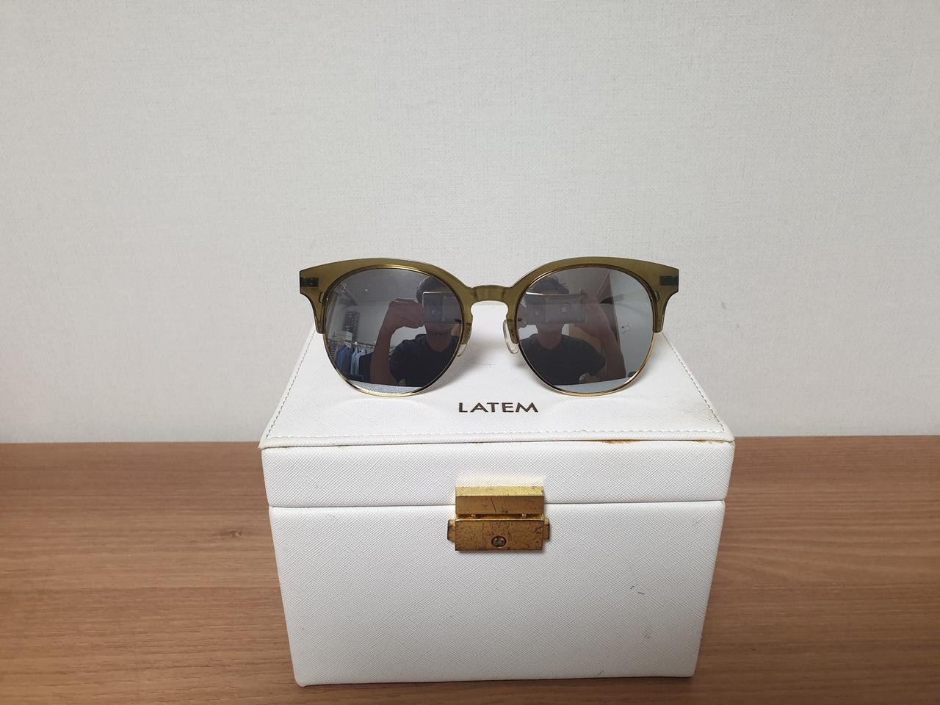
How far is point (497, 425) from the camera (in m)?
0.268
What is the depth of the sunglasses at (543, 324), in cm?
34.2
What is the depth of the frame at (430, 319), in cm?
34.2
